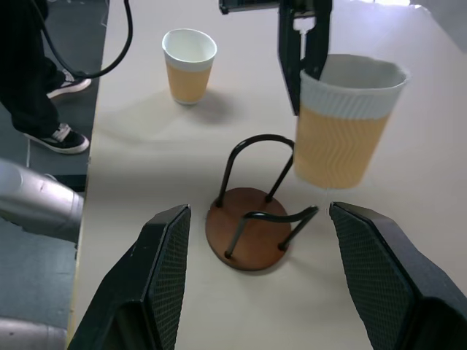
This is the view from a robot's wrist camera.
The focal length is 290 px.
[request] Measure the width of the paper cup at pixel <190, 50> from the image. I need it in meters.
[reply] About 0.060 m
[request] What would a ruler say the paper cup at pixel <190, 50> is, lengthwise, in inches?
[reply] About 4.2 in
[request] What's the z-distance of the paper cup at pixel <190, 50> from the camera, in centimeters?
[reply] About 42.9 cm
